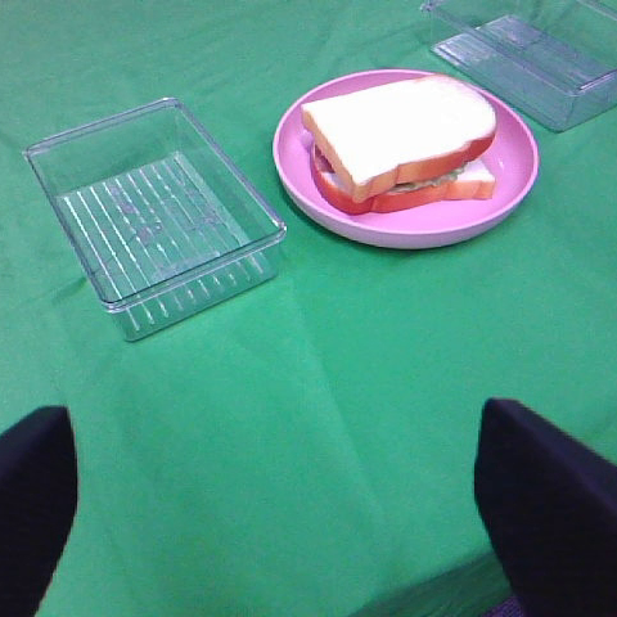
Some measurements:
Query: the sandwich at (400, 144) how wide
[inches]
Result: 6 in
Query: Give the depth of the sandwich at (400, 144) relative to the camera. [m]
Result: 0.48 m
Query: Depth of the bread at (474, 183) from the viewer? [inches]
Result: 20 in
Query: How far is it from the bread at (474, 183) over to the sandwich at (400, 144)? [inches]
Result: 3 in
